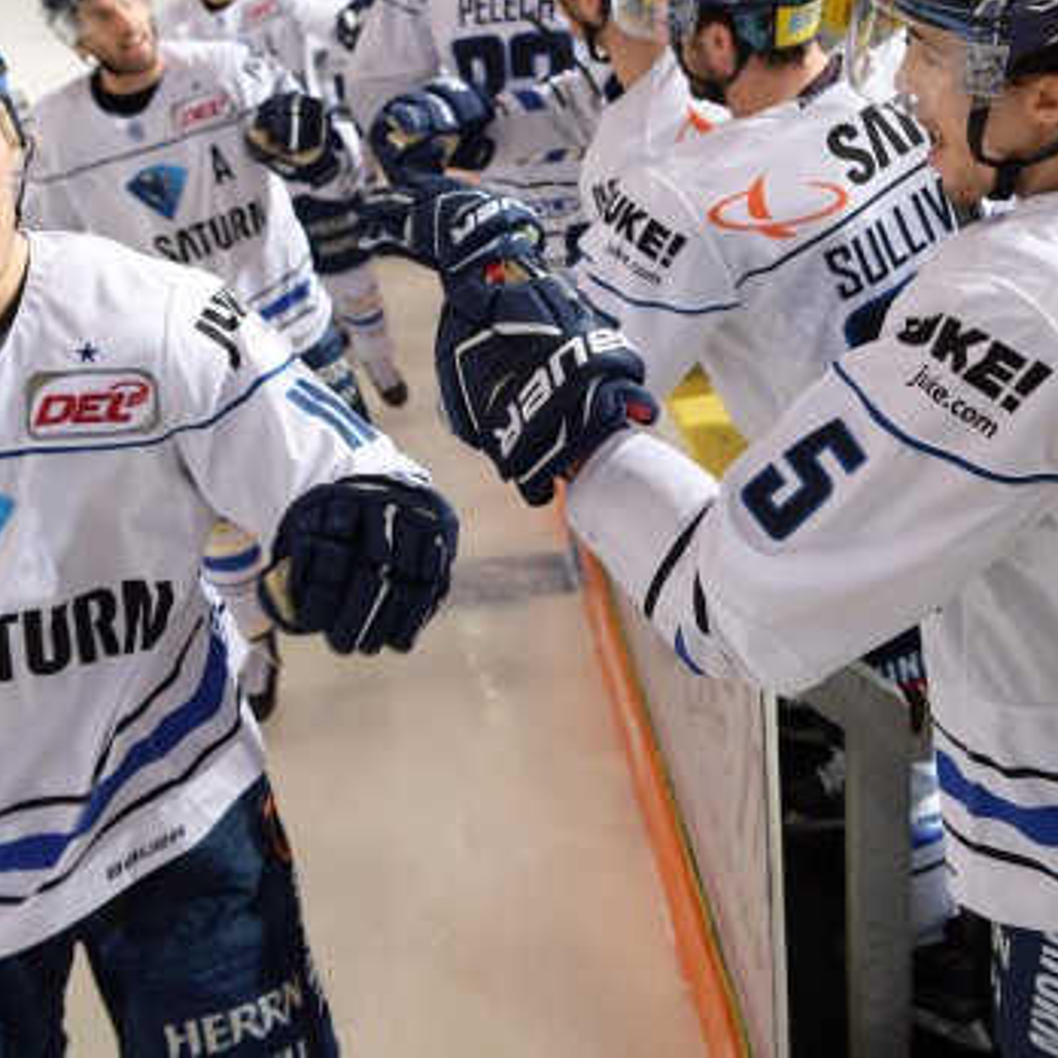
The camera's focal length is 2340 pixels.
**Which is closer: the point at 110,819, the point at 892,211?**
point at 110,819

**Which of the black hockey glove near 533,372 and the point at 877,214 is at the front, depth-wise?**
black hockey glove near 533,372

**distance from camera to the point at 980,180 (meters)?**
2.07

